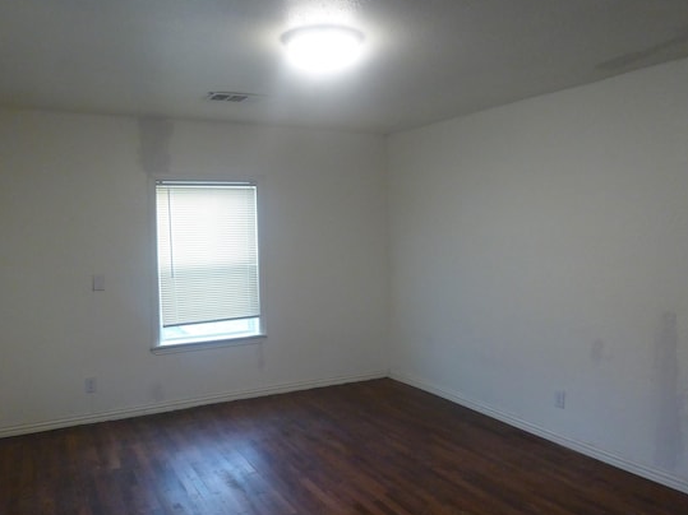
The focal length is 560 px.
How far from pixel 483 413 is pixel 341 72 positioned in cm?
292

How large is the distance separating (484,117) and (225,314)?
271 centimetres

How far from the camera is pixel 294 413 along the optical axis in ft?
15.1

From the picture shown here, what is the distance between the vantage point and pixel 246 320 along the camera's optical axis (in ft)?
16.6

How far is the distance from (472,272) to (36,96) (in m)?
3.47

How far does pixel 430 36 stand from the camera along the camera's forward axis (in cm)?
270

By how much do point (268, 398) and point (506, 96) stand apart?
3.16 meters

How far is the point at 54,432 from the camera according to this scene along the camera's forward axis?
4.14 m

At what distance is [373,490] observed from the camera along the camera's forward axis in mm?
3268

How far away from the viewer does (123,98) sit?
3814mm

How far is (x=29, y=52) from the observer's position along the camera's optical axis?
9.04ft

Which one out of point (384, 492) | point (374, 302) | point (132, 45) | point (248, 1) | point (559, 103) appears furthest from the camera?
point (374, 302)

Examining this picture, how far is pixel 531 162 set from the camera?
4134 mm

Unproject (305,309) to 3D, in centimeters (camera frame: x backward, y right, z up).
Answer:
(-527, -36, -49)

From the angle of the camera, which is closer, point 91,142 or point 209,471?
point 209,471

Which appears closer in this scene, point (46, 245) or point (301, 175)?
point (46, 245)

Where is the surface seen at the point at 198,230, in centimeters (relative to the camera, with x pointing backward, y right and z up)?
(-476, -125, 23)

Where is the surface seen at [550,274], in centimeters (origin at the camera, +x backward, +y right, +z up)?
(-401, 145, -12)

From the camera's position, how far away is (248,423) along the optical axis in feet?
14.3

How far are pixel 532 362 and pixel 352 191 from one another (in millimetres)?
2333

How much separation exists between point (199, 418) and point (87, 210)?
1.88 m

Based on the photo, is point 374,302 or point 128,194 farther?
point 374,302

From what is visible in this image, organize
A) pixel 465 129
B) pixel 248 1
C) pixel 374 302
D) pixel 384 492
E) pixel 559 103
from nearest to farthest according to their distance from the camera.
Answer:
pixel 248 1 → pixel 384 492 → pixel 559 103 → pixel 465 129 → pixel 374 302
